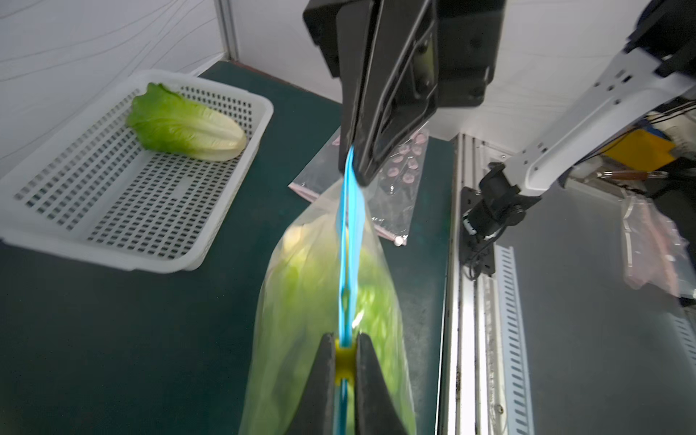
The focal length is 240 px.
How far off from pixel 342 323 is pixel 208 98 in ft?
1.821

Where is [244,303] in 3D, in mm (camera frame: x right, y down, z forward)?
(-154, 135, 375)

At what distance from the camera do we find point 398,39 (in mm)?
107

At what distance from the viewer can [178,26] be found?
1.907ft

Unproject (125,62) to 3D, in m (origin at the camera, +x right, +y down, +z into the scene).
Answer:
(-0.446, -0.281, 0.497)

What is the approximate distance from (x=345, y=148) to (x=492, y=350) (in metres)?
0.452

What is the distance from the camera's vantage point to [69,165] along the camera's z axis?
14.24 inches

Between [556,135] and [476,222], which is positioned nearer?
[556,135]

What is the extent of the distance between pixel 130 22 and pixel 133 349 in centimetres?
56.2

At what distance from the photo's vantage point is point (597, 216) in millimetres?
629

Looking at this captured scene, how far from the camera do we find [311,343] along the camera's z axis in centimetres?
12.6

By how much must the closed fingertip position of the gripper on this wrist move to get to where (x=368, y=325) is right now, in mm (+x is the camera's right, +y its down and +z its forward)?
(12, 3, 25)

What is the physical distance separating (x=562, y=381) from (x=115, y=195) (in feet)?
2.641

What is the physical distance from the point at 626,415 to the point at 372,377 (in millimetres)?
602

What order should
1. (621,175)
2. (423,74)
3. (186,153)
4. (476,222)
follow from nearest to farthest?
(423,74) → (186,153) → (476,222) → (621,175)

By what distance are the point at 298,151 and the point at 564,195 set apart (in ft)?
2.311

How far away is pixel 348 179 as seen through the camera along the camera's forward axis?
0.366ft

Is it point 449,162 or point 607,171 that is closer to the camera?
point 449,162

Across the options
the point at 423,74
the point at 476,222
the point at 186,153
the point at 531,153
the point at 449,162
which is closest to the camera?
the point at 423,74

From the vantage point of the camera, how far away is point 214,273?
1.281 feet

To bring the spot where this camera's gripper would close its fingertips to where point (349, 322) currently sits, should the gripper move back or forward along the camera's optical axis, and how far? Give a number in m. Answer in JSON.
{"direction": "back", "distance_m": 0.020}

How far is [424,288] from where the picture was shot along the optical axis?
445 mm

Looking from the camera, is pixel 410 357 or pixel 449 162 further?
pixel 449 162

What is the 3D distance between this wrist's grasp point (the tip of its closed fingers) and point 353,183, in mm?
65

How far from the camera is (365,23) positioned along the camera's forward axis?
115 mm

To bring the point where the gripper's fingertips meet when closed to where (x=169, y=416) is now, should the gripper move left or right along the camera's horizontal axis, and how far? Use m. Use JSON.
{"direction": "left", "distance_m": 0.212}

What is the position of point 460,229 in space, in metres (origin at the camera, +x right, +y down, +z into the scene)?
(0.251, 0.039, 0.528)
